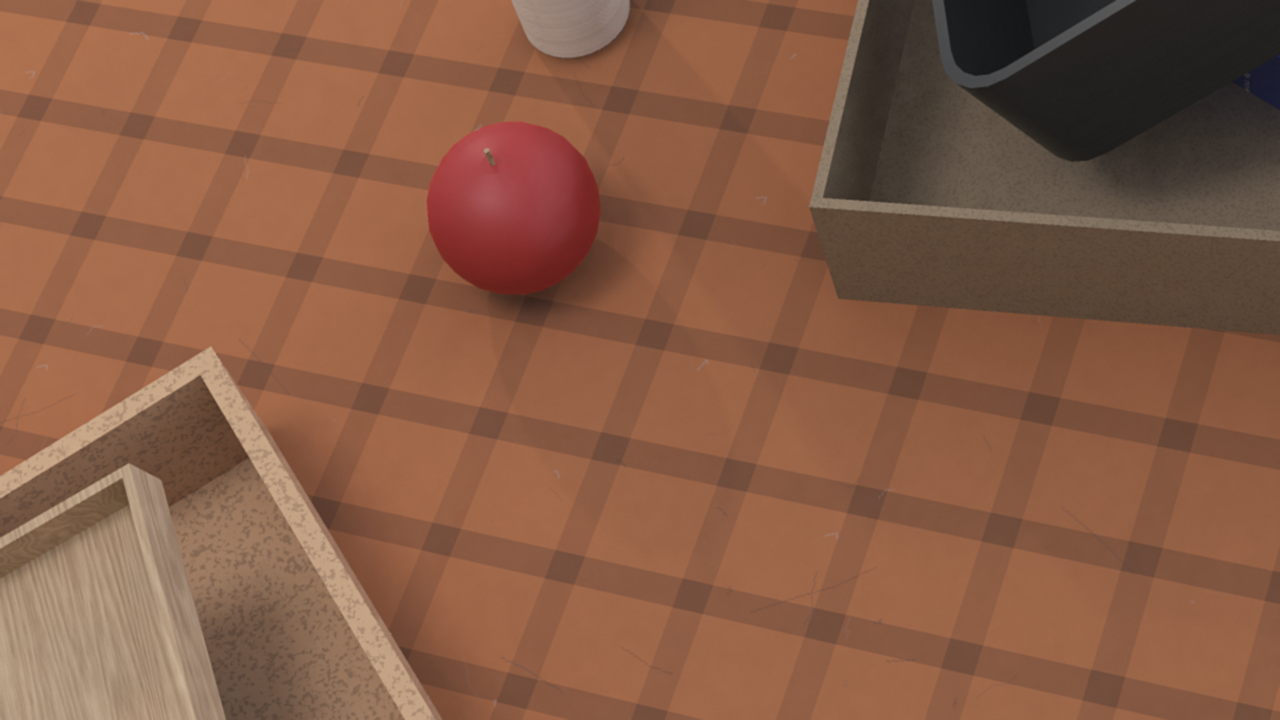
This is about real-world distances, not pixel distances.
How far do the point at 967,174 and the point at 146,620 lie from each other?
0.418 metres

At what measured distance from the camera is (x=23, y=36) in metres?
1.494

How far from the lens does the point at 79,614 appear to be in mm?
1205

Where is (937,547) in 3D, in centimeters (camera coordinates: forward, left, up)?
(123.1, -12.5, -7.9)

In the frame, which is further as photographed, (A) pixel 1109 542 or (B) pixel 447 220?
(B) pixel 447 220

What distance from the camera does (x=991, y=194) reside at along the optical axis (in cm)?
131.1

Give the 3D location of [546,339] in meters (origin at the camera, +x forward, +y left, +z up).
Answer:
(1.328, 0.043, 0.009)

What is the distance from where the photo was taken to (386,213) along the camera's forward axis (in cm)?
138.5

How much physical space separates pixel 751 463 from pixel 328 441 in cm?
19.8

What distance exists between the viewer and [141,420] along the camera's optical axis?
1.270 m

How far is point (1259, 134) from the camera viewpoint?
4.249 feet

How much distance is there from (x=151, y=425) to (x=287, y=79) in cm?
23.8

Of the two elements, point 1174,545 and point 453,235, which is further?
point 453,235

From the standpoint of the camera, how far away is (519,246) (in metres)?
1.290

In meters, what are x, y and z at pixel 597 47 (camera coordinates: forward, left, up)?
(1.398, 0.020, 0.150)

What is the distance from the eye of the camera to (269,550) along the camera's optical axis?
4.266ft

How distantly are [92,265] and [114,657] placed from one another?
0.280 meters

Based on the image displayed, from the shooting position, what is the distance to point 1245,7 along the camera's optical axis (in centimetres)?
117.5

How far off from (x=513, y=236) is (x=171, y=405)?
0.167m

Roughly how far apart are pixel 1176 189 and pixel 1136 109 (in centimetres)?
7.8
